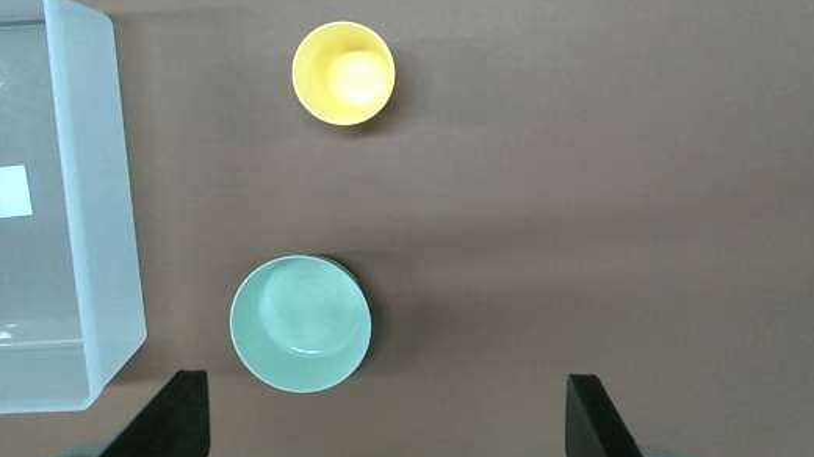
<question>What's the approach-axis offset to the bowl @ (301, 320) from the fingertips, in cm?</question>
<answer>38.9 cm</answer>
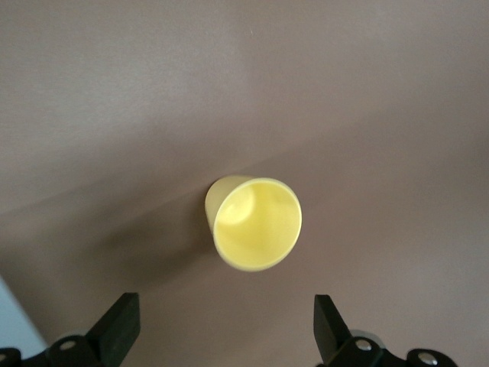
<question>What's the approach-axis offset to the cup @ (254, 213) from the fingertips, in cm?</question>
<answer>14.2 cm</answer>
